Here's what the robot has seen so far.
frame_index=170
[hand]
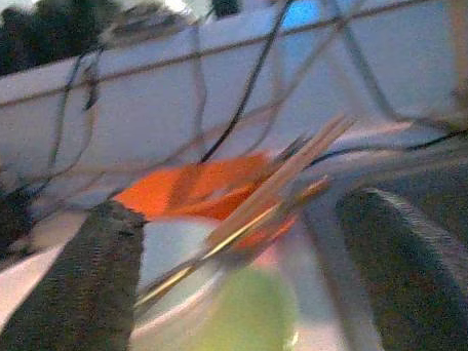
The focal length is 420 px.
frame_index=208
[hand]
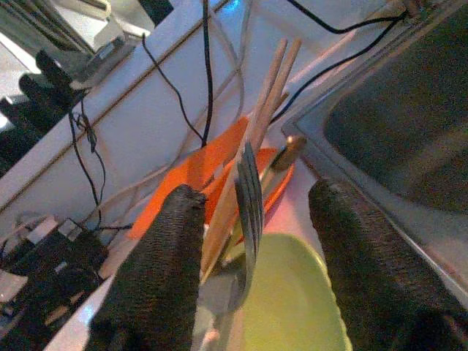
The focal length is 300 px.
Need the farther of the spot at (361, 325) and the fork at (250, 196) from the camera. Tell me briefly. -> The fork at (250, 196) is further.
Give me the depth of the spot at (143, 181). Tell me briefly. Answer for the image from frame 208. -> Somewhere near 0.54 meters.
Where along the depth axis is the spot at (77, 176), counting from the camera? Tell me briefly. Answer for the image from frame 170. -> Maybe 0.64 meters.
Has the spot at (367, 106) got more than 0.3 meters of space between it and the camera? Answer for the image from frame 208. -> yes
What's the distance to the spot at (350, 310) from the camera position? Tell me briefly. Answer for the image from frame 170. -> The depth is 0.27 meters.
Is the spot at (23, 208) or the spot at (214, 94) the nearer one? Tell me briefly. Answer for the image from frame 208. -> The spot at (214, 94) is in front.
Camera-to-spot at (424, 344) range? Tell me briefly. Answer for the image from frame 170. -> Somewhere near 0.07 meters.
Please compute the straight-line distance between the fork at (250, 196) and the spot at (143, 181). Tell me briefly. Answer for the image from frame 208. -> I'd say 0.47 meters.
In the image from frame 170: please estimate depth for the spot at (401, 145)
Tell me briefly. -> The camera is 0.60 meters from the spot at (401, 145).
